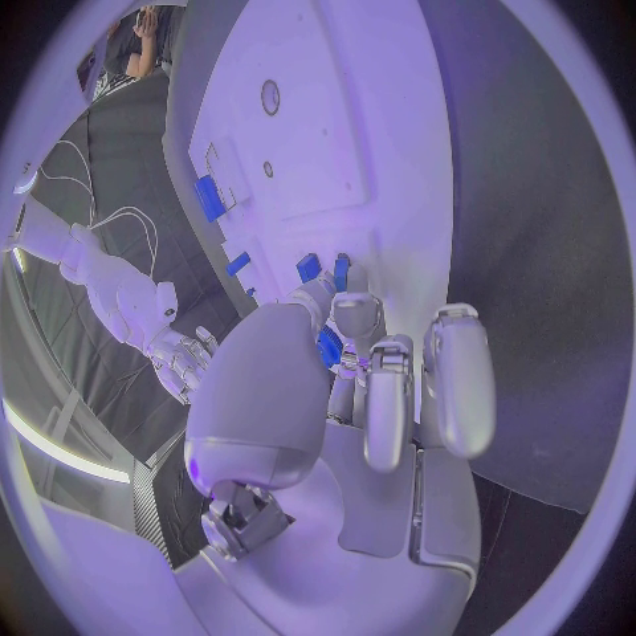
Check which of the board near (305, 118) and the spot at (256, 188) is farther from the camera. Reply in plain English.
Answer: Looking at the board near (305, 118) and the spot at (256, 188), the one further back is the spot at (256, 188).
Depth reading at the spot at (380, 259)? Reply in plain English.
Answer: The range from the camera to the spot at (380, 259) is 12.6 centimeters.
camera to the spot at (251, 184) distance pls
Reply in plain English.
Answer: The spot at (251, 184) lies at roughly 17.3 centimeters from the camera.
Checking: how far is the spot at (232, 232) from my camera right now? Reply in plain English.
Answer: From the lens, the spot at (232, 232) is about 28.0 centimeters away.
How far is the spot at (251, 184) from the spot at (256, 188)? Reply in plain English.
Answer: The spot at (251, 184) and the spot at (256, 188) sit about 1.1 centimeters from each other.
